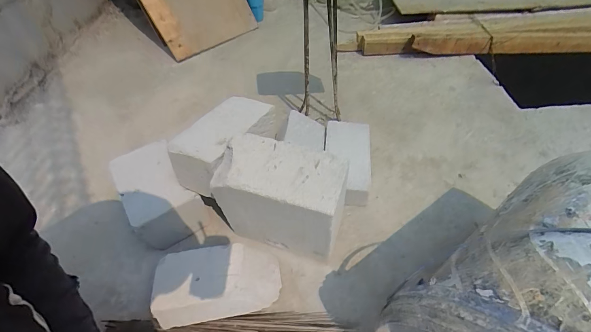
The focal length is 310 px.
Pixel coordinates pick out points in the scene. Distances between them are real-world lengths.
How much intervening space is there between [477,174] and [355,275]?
37.0 cm

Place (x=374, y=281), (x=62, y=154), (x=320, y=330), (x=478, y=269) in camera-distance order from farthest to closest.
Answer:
1. (x=62, y=154)
2. (x=374, y=281)
3. (x=320, y=330)
4. (x=478, y=269)

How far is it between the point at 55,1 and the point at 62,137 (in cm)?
62.5

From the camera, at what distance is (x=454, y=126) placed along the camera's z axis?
30.78 inches

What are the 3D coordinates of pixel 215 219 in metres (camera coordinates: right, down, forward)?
(-0.170, 0.113, 0.657)

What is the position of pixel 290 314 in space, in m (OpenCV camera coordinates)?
(-0.009, 0.248, 0.519)

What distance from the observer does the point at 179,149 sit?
529 mm

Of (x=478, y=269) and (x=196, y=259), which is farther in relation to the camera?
(x=196, y=259)

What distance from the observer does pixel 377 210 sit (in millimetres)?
651

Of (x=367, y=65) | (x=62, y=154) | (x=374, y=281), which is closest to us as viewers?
(x=374, y=281)

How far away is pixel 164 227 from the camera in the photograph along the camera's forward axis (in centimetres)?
58.1

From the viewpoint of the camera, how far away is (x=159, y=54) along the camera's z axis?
1233 millimetres

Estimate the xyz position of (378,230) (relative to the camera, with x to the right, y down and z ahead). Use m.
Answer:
(0.169, 0.130, 0.622)

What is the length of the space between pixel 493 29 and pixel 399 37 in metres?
0.312

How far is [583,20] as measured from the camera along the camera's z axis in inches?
38.71

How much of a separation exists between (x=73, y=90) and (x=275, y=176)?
0.980 m

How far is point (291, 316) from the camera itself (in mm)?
513

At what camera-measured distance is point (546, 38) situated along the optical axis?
0.952 metres

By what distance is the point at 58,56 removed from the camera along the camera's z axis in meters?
1.122

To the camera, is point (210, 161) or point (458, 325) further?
point (210, 161)

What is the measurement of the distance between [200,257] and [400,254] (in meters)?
0.362

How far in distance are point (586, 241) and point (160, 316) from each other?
538 millimetres

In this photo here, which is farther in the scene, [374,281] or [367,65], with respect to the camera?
[367,65]
